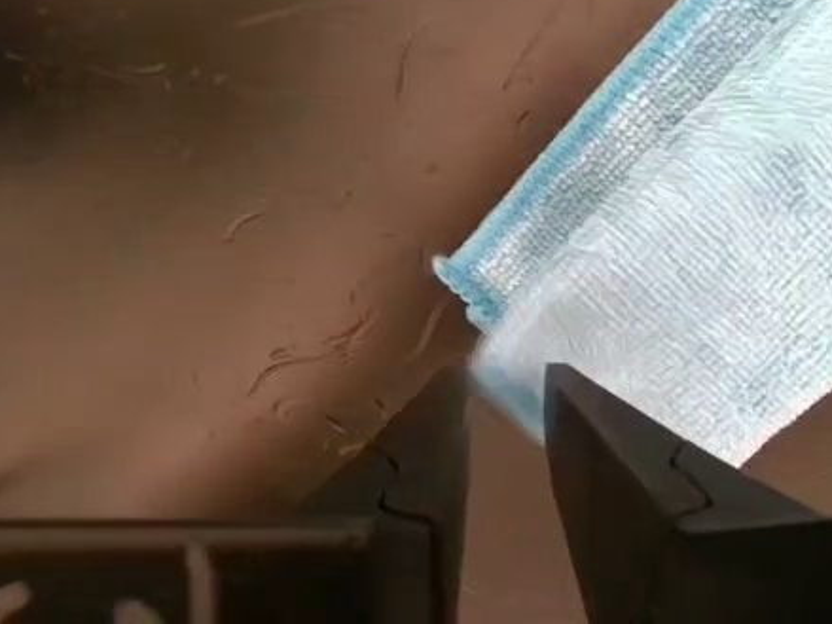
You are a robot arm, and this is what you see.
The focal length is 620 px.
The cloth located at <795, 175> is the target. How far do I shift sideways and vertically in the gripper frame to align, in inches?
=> Move 2.3 inches to the right and 1.4 inches up.
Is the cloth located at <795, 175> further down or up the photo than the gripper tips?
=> The cloth located at <795, 175> is further up in the photo.
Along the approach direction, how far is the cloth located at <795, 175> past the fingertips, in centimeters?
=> 2.6 centimeters more.
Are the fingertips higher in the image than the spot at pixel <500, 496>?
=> Yes.
